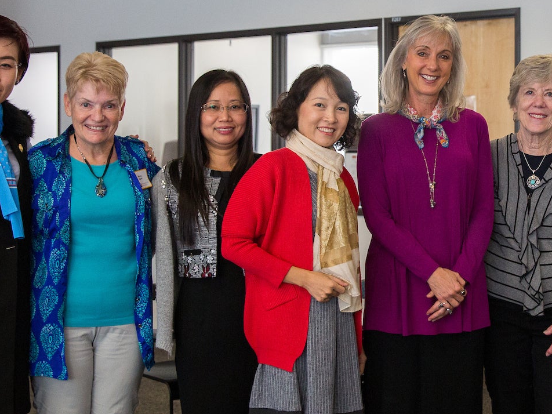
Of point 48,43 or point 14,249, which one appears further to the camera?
point 48,43

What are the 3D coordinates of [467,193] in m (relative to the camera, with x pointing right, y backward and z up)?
(0.54, -2.63, 0.04)

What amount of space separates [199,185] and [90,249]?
345 mm

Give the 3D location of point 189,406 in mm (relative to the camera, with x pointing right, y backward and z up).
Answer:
(-237, -2795, -569)

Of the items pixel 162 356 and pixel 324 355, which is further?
pixel 162 356

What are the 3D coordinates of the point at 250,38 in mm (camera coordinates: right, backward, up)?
(-193, -7427, 1322)

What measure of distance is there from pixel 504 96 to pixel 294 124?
357cm

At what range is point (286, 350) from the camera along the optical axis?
2635 mm

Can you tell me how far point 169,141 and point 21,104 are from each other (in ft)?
6.61

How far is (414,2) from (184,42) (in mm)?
2219

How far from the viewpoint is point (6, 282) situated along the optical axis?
264cm

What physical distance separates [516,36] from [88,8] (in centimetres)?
413

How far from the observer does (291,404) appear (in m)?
2.63

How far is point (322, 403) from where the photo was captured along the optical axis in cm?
262

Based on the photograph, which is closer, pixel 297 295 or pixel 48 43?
pixel 297 295

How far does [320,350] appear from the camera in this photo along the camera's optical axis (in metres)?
2.63

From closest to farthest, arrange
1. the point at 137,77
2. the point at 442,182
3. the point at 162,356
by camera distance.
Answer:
1. the point at 442,182
2. the point at 162,356
3. the point at 137,77

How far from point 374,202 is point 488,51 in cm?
368

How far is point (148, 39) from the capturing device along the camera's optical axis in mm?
7982

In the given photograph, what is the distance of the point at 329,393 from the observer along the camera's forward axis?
2.63m

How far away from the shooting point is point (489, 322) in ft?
8.72

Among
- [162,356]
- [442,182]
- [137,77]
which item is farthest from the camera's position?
[137,77]

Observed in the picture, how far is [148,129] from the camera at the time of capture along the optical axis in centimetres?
837
